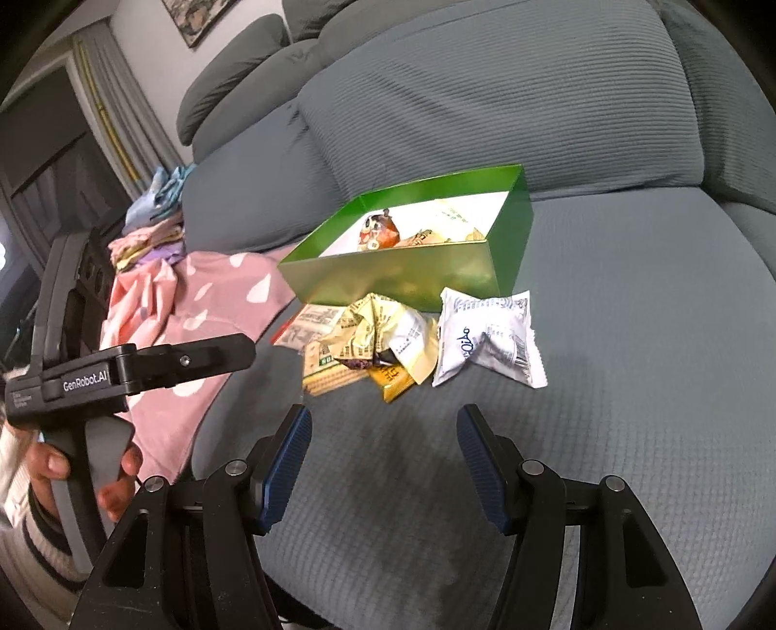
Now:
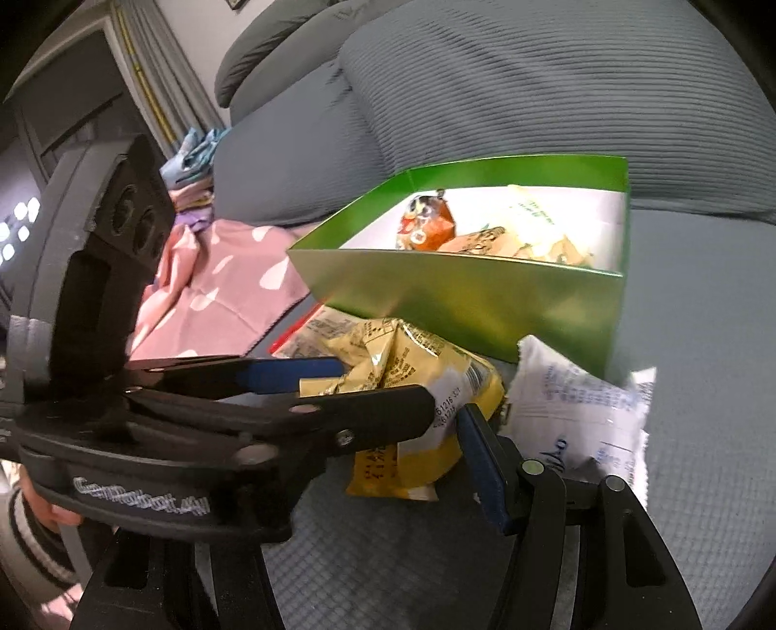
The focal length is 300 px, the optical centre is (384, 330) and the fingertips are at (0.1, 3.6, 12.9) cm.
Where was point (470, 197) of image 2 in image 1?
[407, 212]
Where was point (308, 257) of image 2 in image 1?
[295, 267]
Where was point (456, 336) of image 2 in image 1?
[407, 300]
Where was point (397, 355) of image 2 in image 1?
[377, 313]
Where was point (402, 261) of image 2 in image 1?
[366, 258]
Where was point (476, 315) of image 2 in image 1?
[418, 284]
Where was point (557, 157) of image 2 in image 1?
[468, 173]
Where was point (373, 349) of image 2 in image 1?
[363, 313]
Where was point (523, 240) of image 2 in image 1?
[445, 237]
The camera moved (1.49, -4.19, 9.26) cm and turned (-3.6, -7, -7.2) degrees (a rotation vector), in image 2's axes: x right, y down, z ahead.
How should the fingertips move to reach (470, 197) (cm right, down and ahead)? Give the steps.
Same point in image 1: (407, 212)
Lens distortion: too large to triangulate
Depth by eye ~ 30.1 cm
Right of the camera ~ 9.5 cm
Down from the camera ~ -14.9 cm
From the fingertips = (right, down, depth) - fingertips = (9.5, -14.9, 30.1) - (0.1, 3.6, 12.9) = (9.4, -18.5, 17.2) cm
Would closing now pinch that exact spot? no
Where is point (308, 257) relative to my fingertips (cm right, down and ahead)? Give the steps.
Same point in image 1: (295, 267)
Lens distortion: small
With the camera's turn undone = (295, 267) rotated by (3.6, 7, 7.2) degrees = (342, 241)
Disparity in x = 342 - 308 = 34 px
Pixels from centre = 342 - 384 = -42 px
Depth = (focal length * move right - pixels from centre * move ahead) / disparity = (300 * 1.49 - (-42) * 9.26) / 34 = (447 - (-388.92)) / 34 = 835.92 / 34 = 24.6 cm
Right of the camera ~ -6.5 cm
Down from the camera ~ -6.3 cm
From the fingertips = (right, down, depth) - fingertips = (-6.5, -6.3, 24.6) - (0.1, 3.6, 12.9) = (-6.6, -9.9, 11.7) cm
Would closing now pinch that exact spot? no
